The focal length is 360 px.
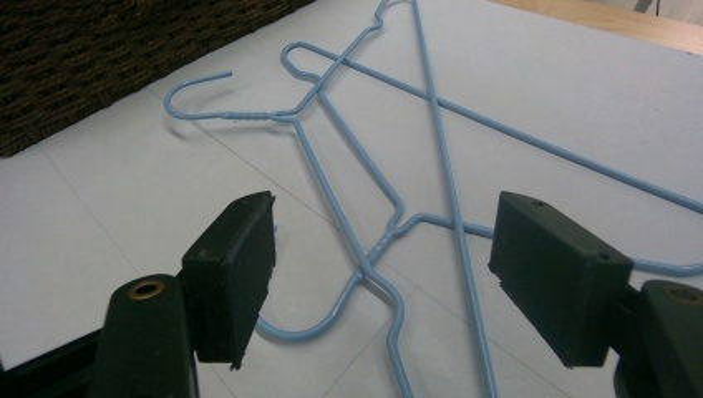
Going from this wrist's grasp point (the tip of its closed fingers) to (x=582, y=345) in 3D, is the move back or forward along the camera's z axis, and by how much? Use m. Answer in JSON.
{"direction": "back", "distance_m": 0.040}

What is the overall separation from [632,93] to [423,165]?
0.552ft

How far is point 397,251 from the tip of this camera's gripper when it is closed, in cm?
8.6

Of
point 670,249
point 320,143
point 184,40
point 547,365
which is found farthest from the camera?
point 184,40

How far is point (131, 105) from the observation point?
296 mm

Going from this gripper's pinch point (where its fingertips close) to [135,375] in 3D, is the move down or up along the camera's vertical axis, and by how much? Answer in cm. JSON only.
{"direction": "down", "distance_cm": 1.7}

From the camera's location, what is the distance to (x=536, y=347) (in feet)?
0.519

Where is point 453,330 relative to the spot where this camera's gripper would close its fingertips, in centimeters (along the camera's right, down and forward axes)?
(3.8, 5.5, 5.3)

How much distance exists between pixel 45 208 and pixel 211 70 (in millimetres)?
166

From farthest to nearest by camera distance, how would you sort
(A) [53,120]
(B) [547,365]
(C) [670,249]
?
(A) [53,120] > (C) [670,249] > (B) [547,365]

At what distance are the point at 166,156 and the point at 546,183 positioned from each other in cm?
25.2

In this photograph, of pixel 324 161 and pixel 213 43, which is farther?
pixel 213 43

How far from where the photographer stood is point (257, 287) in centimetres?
8.5

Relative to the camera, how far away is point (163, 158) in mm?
253

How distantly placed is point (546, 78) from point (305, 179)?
202 millimetres

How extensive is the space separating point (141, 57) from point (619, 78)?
379mm

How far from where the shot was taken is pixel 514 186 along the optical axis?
8.47 inches

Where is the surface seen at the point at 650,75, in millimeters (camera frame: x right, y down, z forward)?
(226, -93, 270)

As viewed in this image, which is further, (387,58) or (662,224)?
(387,58)

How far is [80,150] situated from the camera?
0.871 feet

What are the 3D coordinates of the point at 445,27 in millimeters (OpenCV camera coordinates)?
(88, -160, 336)

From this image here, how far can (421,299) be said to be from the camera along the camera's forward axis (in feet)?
0.578

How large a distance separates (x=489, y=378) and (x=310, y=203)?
13.0 centimetres

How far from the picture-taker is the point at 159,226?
0.710 ft

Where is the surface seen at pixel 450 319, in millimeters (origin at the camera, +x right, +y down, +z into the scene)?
(47, 57, 169)

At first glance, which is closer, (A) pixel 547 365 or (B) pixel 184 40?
(A) pixel 547 365

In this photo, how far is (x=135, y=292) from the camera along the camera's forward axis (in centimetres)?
6.5
